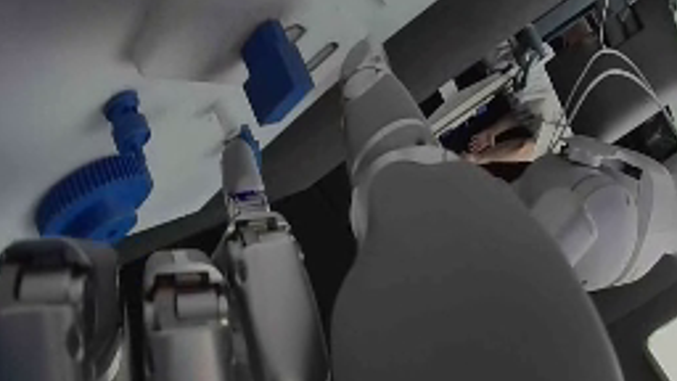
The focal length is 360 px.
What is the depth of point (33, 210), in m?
0.13
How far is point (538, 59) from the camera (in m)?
1.10
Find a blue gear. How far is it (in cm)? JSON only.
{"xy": [96, 178], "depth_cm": 13.1}
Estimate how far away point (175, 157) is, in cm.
19.3
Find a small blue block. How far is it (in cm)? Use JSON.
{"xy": [273, 67], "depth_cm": 11.6}
